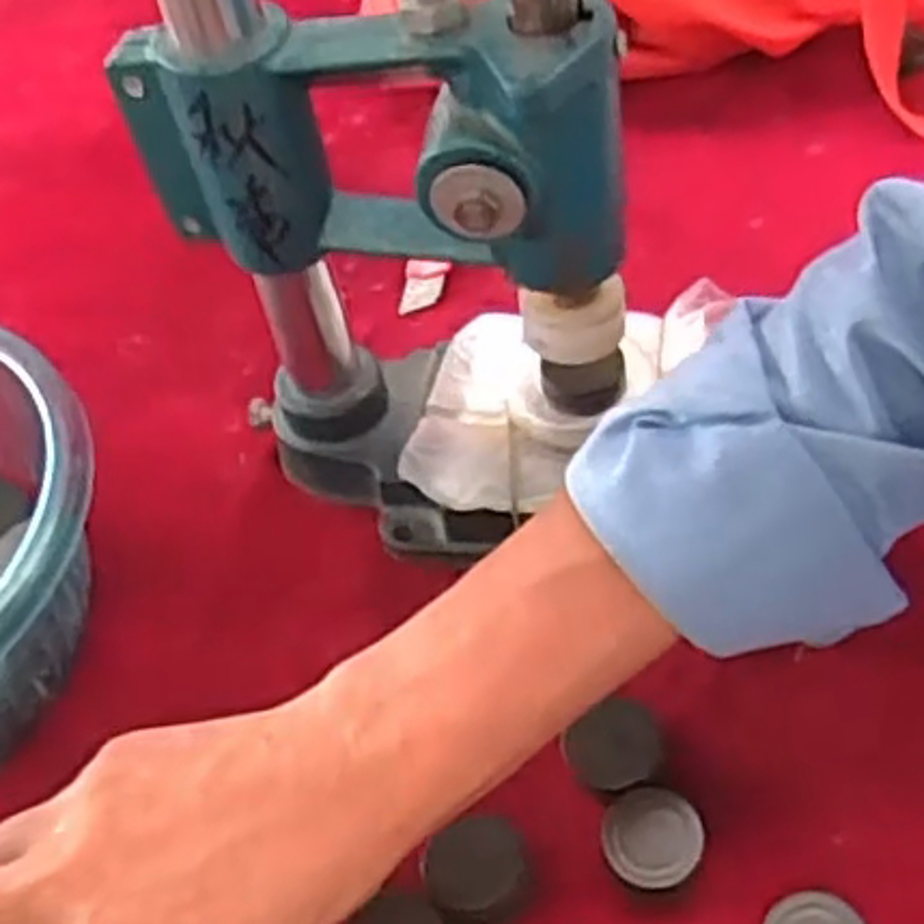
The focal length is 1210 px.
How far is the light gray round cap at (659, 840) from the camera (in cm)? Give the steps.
Edge pixels: (653, 785), (653, 895)
Physical size ≈ 3.6 cm
Size in the image = 895 - 785 = 110 px
Depth = focal length · physical size / size in the image = 1210 · 3.6 / 110 = 39.6 cm
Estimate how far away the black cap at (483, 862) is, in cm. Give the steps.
Edge pixels: (421, 868), (532, 868)
Physical size ≈ 3.6 cm
Size in the image = 532 - 421 = 111 px
Depth = focal length · physical size / size in the image = 1210 · 3.6 / 111 = 39.2 cm
